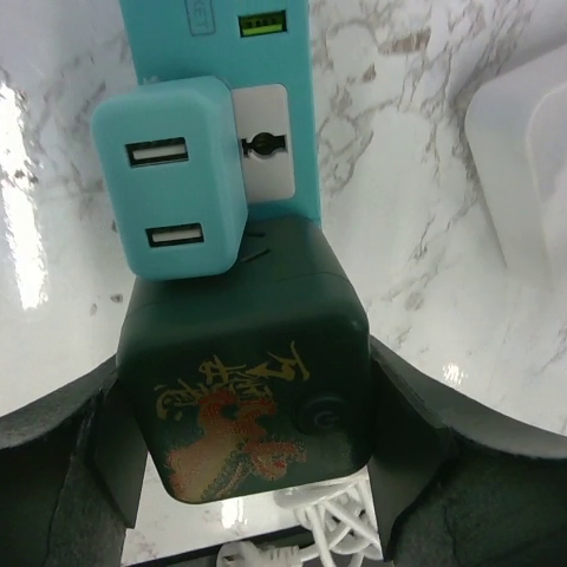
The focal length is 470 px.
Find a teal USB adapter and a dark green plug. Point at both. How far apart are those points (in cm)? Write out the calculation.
Teal USB adapter: at (165, 141), depth ≈ 9.4 cm
Dark green plug: at (245, 363), depth ≈ 9.9 cm
Difference across the image ≈ 4.9 cm
Depth difference = 9.9 − 9.4 = 0.5 cm
Distance = √(difference across the image² + depth difference²) = √(4.9² + 0.5²) = 4.9 cm
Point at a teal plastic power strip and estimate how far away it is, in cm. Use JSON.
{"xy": [245, 41], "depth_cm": 11.8}
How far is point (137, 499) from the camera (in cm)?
11.7
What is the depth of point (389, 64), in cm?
20.5
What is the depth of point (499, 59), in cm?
22.0
